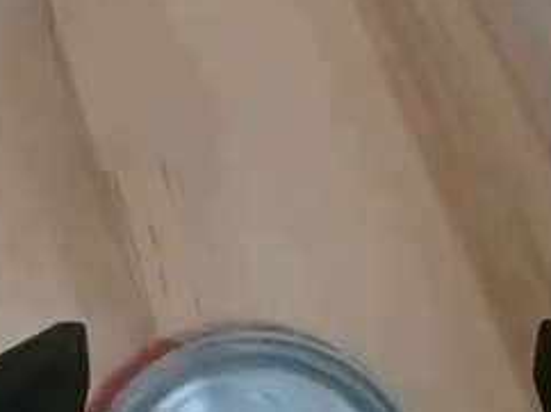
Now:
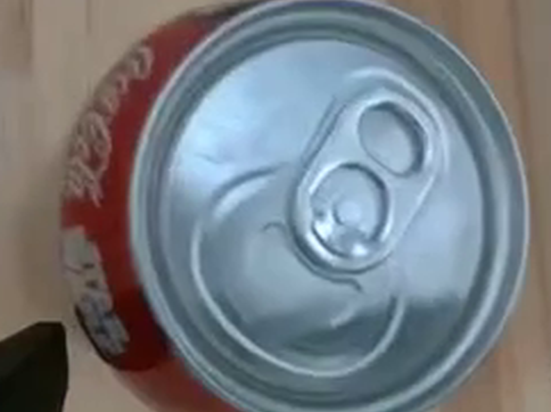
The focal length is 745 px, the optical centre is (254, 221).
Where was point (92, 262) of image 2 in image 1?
moved
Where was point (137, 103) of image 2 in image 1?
moved
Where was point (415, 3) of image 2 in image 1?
[473, 214]
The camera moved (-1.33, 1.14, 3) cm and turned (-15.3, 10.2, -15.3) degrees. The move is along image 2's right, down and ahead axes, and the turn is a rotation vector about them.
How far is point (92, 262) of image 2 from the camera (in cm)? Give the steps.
Match in image 1: it moved, so can't triangulate
Estimated depth ≈ 9.2 cm
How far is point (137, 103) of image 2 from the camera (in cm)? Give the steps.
Match in image 1: it moved, so can't triangulate
Estimated depth ≈ 8.9 cm
